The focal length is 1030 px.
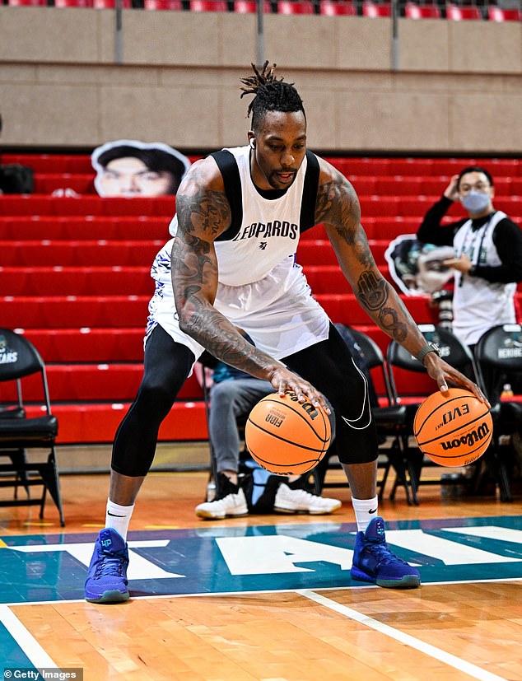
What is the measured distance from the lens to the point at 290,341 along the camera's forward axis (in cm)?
379

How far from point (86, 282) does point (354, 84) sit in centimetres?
532

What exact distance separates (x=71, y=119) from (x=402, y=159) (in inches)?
165

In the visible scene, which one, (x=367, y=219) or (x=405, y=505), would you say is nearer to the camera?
(x=405, y=505)

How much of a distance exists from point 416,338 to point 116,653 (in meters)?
1.65

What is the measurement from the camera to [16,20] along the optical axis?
39.8 ft

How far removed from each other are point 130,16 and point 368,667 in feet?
35.8

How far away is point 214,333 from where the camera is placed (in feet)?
11.1

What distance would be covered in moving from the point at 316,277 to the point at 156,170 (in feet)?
8.66

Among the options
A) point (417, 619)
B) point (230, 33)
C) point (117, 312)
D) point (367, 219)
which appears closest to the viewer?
point (417, 619)

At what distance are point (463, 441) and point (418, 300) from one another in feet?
18.1

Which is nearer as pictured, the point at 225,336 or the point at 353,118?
the point at 225,336

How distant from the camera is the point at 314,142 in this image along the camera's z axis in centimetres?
1279

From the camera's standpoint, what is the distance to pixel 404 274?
9.47 m

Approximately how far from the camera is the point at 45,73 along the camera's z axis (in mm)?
12297

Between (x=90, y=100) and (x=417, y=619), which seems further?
(x=90, y=100)

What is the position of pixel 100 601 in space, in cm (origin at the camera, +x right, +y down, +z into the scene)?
(-55, 90, 354)

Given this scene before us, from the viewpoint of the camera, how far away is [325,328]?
380 cm

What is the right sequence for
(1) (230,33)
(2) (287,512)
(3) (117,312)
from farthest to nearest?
(1) (230,33), (3) (117,312), (2) (287,512)

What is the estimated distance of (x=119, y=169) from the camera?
1114cm

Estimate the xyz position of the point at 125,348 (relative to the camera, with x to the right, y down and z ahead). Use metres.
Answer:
(-1.13, 0.07, 8.61)

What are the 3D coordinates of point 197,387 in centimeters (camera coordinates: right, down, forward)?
(-51, 38, 828)

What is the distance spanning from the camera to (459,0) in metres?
13.7
